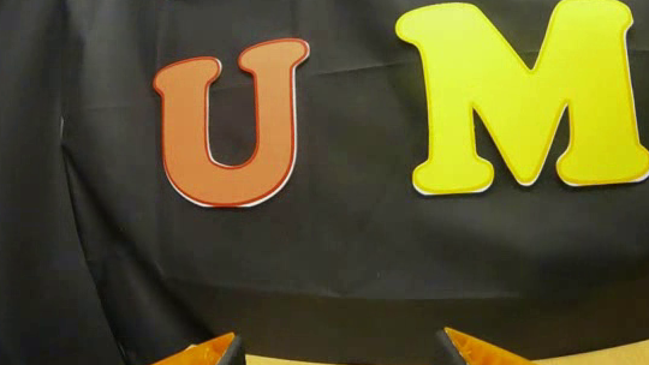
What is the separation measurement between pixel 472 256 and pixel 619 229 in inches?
8.44

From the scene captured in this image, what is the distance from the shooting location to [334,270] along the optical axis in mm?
535

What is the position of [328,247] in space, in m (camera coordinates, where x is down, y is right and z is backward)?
(0.105, 0.005, -0.536)

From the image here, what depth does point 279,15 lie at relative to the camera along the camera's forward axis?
55.2cm

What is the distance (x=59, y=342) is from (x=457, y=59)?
3.011 ft

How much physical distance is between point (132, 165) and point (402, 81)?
49.0 cm

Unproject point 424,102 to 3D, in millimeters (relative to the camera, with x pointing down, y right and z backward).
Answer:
(-120, 131, -483)

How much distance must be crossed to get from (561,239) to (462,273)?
145 millimetres

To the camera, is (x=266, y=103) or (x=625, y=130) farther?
(x=266, y=103)

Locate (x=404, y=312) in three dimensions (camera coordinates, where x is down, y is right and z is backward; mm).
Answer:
(212, 113, -513)

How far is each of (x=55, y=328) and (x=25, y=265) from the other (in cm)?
15.7

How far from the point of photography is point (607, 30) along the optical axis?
14.94 inches

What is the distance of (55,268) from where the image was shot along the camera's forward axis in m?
0.620

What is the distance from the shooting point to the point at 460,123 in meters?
0.466

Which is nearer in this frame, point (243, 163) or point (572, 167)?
point (572, 167)

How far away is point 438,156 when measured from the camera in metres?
0.479

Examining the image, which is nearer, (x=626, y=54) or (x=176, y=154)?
(x=626, y=54)

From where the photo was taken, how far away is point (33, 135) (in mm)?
606

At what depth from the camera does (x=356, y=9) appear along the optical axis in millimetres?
504

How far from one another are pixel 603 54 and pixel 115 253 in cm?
90.4

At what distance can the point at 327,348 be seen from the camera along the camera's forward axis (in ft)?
1.860
